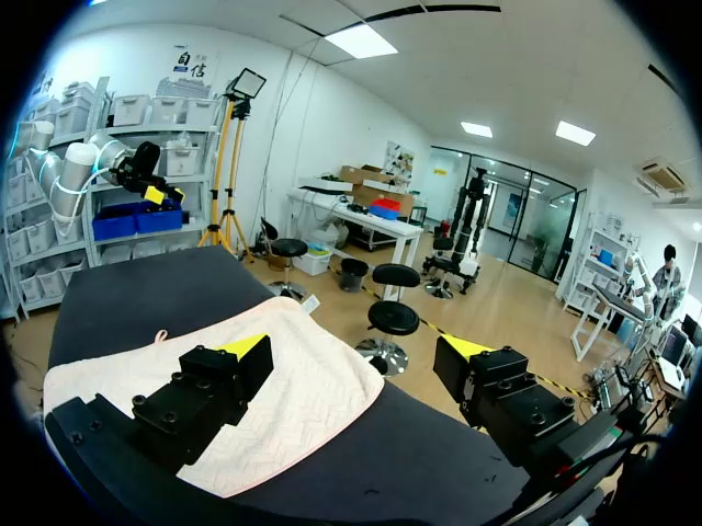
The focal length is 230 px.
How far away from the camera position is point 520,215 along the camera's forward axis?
3397 millimetres

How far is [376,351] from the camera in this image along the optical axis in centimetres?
140.5

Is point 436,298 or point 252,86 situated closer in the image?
point 252,86

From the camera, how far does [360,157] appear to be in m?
3.143

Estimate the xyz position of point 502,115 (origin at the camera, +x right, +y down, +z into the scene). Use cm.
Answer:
(190.8, -189.6, 211.6)

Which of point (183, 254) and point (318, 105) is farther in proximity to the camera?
point (318, 105)

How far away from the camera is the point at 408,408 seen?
340mm

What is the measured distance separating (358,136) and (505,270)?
330.5cm

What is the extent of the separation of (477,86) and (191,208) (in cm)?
327.5

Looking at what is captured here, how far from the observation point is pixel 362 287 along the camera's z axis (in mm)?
2181

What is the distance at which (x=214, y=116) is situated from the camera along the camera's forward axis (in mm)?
1361

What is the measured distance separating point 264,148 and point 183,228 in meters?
1.191

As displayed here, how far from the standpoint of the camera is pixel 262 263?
7.327 feet

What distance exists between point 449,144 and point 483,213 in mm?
2583

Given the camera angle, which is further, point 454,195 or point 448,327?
point 454,195

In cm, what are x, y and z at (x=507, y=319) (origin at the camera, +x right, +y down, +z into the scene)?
(158.6, 61.7, 200.3)

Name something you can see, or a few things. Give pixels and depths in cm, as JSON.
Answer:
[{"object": "towel", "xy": [319, 396], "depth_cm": 33.5}]

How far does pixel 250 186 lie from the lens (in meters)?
2.195
